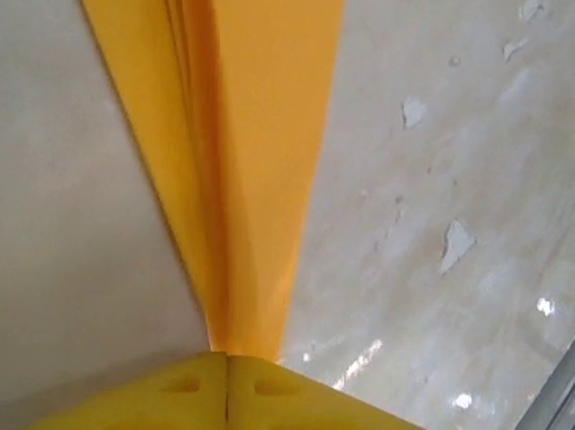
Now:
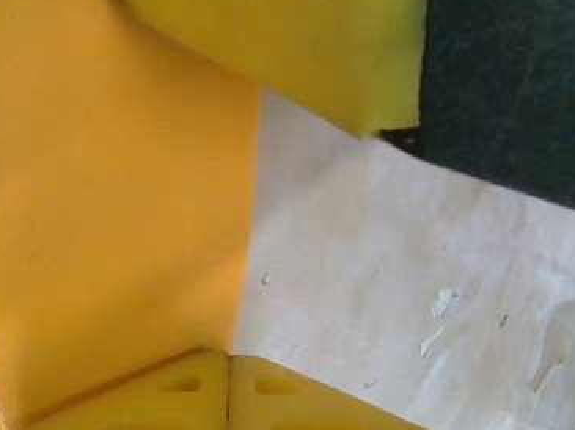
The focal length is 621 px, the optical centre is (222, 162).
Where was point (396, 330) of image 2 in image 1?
[481, 15]
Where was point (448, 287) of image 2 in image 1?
out of view
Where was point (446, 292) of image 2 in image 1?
out of view
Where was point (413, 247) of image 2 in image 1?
out of view
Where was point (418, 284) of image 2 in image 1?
out of view
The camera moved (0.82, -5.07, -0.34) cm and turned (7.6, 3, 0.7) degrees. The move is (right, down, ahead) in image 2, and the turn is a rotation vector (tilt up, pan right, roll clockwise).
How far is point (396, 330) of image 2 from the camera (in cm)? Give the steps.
Same point in image 1: (481, 15)
Lens distortion: small
Without the rotation = (481, 15) rotated by (-7.6, -3, -0.7) degrees = (437, 99)
Parallax in y = 99 − 330 = -231 px
Pixels from centre = 99 − 162 = -63 px
Depth = (focal length × move down − pixels from centre × move ahead) ÷ parallax = (621 × (-5.07) − (-63) × (-0.34)) ÷ (-231) = (-3148.47 − 21.42) ÷ (-231) = -3169.89 ÷ (-231) = 13.7 cm
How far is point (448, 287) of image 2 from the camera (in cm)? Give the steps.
Same point in image 1: out of view, so can't triangulate
Depth by eye ≈ 15.1 cm
